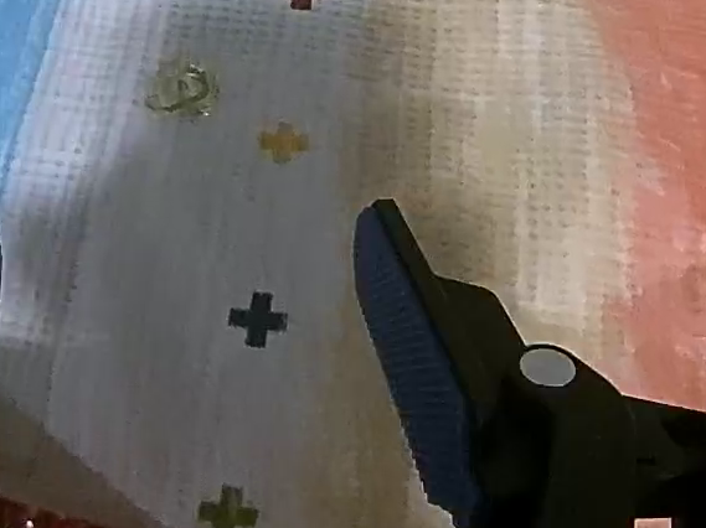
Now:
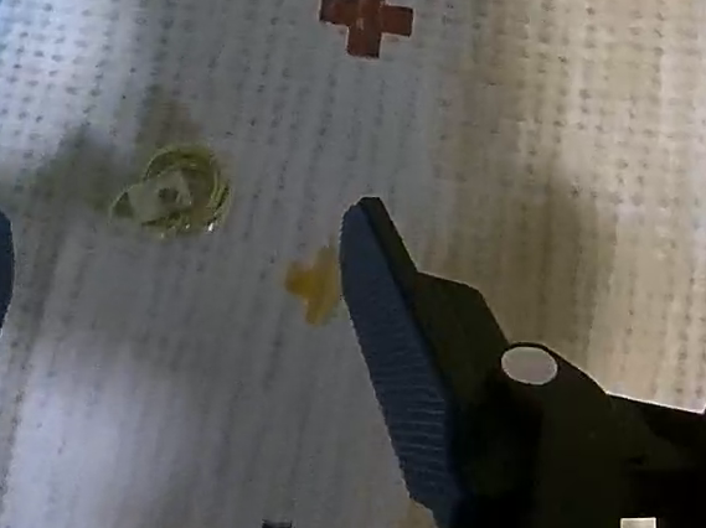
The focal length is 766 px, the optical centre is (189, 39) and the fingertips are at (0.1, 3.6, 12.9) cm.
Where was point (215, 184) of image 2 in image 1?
[209, 86]
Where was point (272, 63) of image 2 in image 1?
[242, 16]
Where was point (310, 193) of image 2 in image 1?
[268, 90]
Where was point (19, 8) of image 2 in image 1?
out of view
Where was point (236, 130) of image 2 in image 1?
[220, 55]
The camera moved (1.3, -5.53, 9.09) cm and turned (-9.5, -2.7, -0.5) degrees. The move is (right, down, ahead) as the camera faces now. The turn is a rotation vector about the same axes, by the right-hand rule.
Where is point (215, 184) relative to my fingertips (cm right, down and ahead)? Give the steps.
In image 1: (209, 86)
Lens distortion: small
With the camera's turn undone = (209, 86) rotated by (9.5, 2.7, 0.5) degrees = (246, -41)
Shift in y = -41 − 184 = -225 px
Pixels from centre = -41 − 39 = -80 px
Depth = (focal length × move down − pixels from centre × move ahead) / shift = (766 × (-5.53) − (-80) × 9.09) / (-225) = (-4235.98 − (-727.2)) / (-225) = -3508.78 / (-225) = 15.6 cm
Right of the camera = (x − centre x) × depth / focal length = (215 − 189) × 15.6 / 766 = 0.5 cm
Down from the camera = (y − centre y) × depth / focal length = (184 − 39) × 15.6 / 766 = 3.0 cm
From the fingertips = (right, down, depth) − fingertips = (0.5, 3.0, 15.6) − (0.1, 3.6, 12.9) = (0.4, -0.6, 2.7) cm
Between the fingers? no
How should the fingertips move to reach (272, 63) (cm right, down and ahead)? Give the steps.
In image 1: (242, 16)
Lens distortion: small
With the camera's turn undone = (242, 16) rotated by (9.5, 2.7, 0.5) degrees = (281, -113)
Shift in y = -113 − 63 = -176 px
Pixels from centre = -113 − 39 = -152 px
Depth = (focal length × move down − pixels from centre × move ahead) / shift = (766 × (-5.53) − (-152) × 9.09) / (-176) = (-4235.98 − (-1381.68)) / (-176) = -2854.3 / (-176) = 16.2 cm
Right of the camera = (x − centre x) × depth / focal length = (272 − 189) × 16.2 / 766 = 1.8 cm
Down from the camera = (y − centre y) × depth / focal length = (63 − 39) × 16.2 / 766 = 0.5 cm
From the fingertips = (right, down, depth) − fingertips = (1.8, 0.5, 16.2) − (0.1, 3.6, 12.9) = (1.7, -3.1, 3.3) cm
Between the fingers? no
